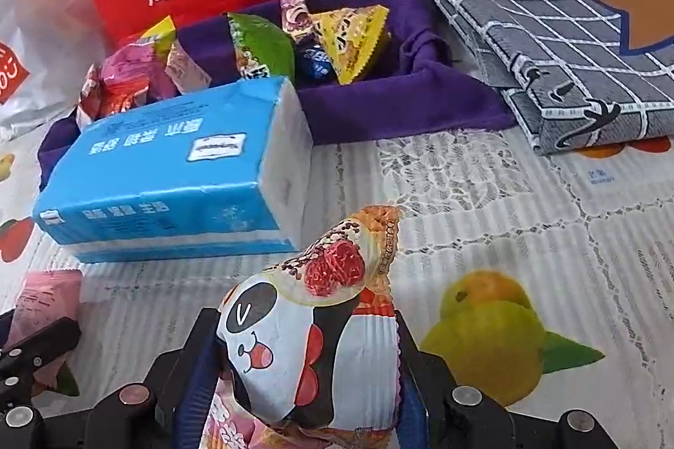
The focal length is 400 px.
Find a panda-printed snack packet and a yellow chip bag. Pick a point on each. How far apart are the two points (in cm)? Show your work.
Panda-printed snack packet: pixel (308, 330), depth ≈ 8.9 cm
Yellow chip bag: pixel (355, 37), depth ≈ 24.8 cm
Gap across the image ≈ 15.2 cm
Depth gap = 24.8 − 8.9 = 15.9 cm
Straight-line distance = √(gap across the image² + depth gap²) = √(15.2² + 15.9²) = 22.0 cm
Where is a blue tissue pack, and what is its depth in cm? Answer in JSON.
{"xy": [204, 173], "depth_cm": 16.7}
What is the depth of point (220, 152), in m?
0.172
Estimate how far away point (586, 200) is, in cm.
16.6
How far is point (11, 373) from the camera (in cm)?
14.1
